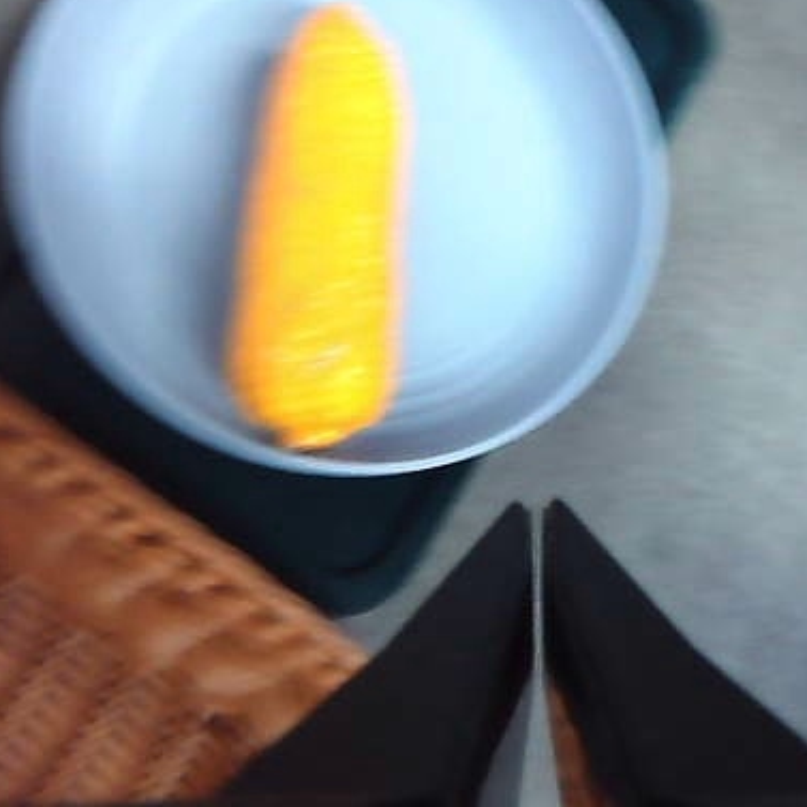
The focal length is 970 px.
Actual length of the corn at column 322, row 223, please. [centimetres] 14.4 centimetres
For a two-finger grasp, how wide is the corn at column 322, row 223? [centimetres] 4.9 centimetres
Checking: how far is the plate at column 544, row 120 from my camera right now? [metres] 0.362 metres
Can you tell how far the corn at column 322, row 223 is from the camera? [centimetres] 28.2 centimetres
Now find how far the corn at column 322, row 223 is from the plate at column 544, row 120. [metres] 0.112 metres
